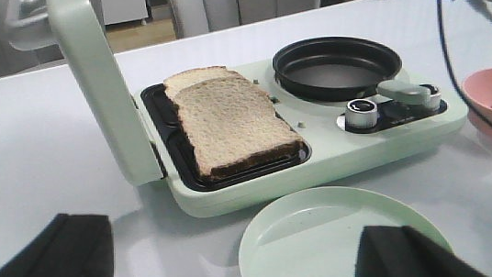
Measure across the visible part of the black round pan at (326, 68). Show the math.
Actual size ≈ 15.8 cm
Opposite edges: (273, 69), (399, 69)
Size in pixels = 399 - 273 = 126 px
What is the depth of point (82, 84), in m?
0.32
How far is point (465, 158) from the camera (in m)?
0.53
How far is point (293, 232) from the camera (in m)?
0.44
